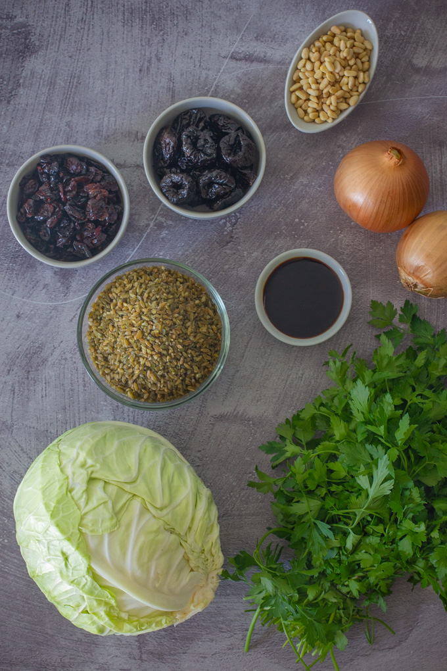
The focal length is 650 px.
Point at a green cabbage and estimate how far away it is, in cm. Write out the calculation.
Position in the image: (118, 530)
Opposite edges: (54, 441), (185, 618)
Size in pixels = sqrt((185 - 54)**2 + (618 - 441)**2) = 220 px
Physical size ~ 16.5 cm
Depth = focal length * physical size / size in pixels = 650 * 16.5 / 220 = 48.8 cm
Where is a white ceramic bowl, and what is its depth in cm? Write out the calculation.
Position in the image: (210, 110)
Opposite edges: (187, 216), (216, 98)
Size in pixels = sqrt((216 - 187)**2 + (216 - 98)**2) = 122 px
Physical size ~ 10.5 cm
Depth = focal length * physical size / size in pixels = 650 * 10.5 / 122 = 55.9 cm
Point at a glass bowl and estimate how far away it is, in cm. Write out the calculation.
Position in the image: (86, 348)
Opposite edges: (80, 354), (227, 313)
Size in pixels = sqrt((227 - 80)**2 + (354 - 313)**2) = 153 px
Physical size ~ 12.9 cm
Depth = focal length * physical size / size in pixels = 650 * 12.9 / 153 = 54.8 cm
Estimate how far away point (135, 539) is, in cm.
47.7
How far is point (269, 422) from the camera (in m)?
0.58
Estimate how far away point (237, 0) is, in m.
0.59
